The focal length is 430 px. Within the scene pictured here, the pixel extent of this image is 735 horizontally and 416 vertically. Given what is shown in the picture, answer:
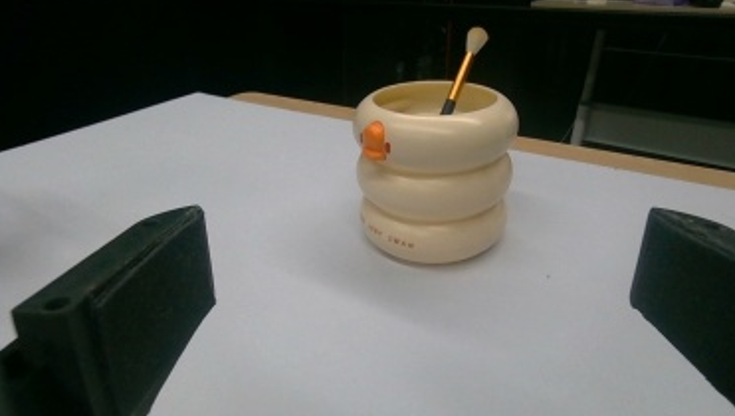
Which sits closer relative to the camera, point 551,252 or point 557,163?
point 551,252

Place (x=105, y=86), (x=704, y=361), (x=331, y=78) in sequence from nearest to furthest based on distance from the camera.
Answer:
(x=704, y=361)
(x=105, y=86)
(x=331, y=78)

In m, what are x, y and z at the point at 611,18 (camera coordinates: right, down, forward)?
(0.537, -0.417, 0.921)

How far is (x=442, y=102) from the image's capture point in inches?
12.05

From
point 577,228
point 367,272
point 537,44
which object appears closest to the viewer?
point 367,272

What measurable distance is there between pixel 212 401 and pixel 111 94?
1.262 m

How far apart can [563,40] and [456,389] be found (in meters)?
1.828

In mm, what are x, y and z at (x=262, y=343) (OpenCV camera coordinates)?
(-55, 72, 231)

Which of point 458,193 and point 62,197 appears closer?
point 458,193

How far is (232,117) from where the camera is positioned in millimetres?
567

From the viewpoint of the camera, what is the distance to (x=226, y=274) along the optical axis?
0.285m

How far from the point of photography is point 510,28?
1.511 meters

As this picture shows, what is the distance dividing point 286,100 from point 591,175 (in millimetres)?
480

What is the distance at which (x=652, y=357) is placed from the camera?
0.206m

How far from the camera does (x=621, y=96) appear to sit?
4.950 ft

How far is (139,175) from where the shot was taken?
0.427 meters

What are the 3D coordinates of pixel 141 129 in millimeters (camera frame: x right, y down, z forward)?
(-278, -97, 542)

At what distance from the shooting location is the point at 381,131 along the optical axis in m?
0.239

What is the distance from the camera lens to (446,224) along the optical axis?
10.19 inches

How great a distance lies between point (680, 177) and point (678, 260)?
427mm

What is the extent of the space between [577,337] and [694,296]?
164mm

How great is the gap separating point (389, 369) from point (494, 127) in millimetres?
141

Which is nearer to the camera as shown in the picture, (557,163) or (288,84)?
(557,163)
